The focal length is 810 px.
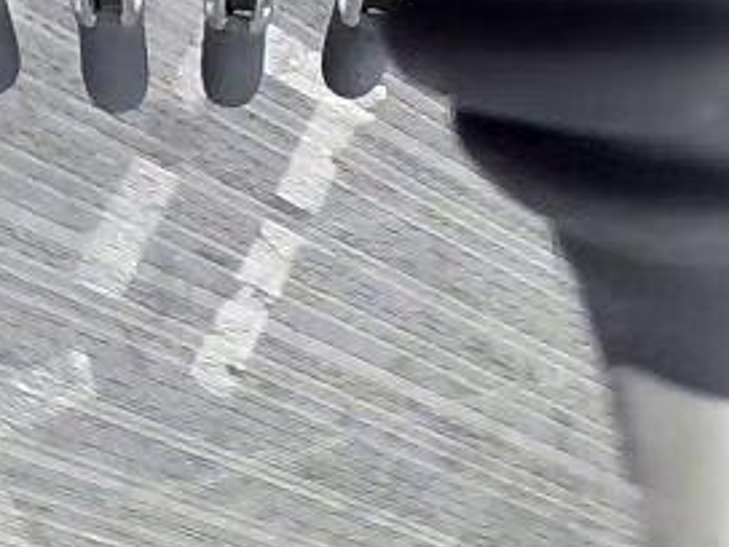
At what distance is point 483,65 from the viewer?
0.203ft

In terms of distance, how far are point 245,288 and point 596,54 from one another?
0.556m

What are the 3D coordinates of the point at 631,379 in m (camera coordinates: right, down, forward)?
(0.028, 0.011, 0.090)

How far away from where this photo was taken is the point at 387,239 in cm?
63.2

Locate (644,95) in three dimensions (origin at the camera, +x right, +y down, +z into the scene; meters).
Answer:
(0.019, -0.012, 0.055)

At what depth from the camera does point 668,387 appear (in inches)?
3.41

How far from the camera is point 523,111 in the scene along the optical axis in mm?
63

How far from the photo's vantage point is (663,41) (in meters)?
0.052

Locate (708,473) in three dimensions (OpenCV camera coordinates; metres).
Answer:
(0.036, 0.021, 0.092)

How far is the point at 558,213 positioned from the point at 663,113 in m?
0.017

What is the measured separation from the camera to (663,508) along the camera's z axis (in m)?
0.101

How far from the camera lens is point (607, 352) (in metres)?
0.091

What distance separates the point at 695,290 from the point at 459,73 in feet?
0.097

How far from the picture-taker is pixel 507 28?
6.2 cm

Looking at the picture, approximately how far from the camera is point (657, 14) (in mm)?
52

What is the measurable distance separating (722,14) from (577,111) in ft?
0.039
